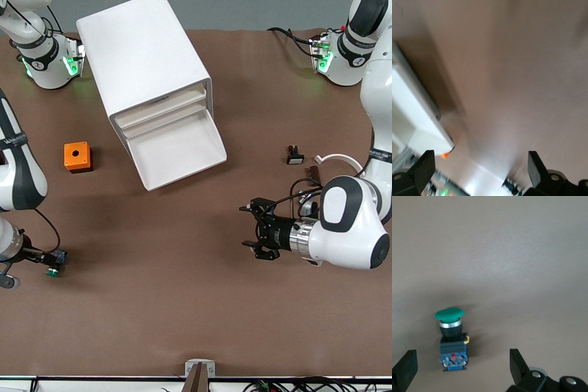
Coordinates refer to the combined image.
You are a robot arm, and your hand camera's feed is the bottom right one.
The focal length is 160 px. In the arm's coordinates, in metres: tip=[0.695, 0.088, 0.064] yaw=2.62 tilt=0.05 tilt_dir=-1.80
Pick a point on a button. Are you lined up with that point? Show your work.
Button: pixel (451, 339)
Where the gripper would land: (465, 338)
Offset right in the image ≈ -0.017 m
Offset up in the image ≈ -0.002 m
Image right, in the arm's axes = (cos(yaw), sin(yaw)) = (cos(2.62), sin(2.62)) = (-0.867, 0.498)
Image up, in the arm's axes = (-sin(yaw), cos(yaw)) = (-0.498, -0.867)
Move = offset right * image right + offset up * image up = -0.017 * (-0.867, 0.498) + (-0.002) * (-0.498, -0.867) = (0.016, -0.007) m
Target = tip + move = (0.695, 0.088) + (0.016, -0.007) = (0.711, 0.081) m
Distance to move = sqrt(0.016^2 + (-0.007)^2) = 0.017 m
Lined up (within 0.02 m)? 0.017 < 0.02, so yes
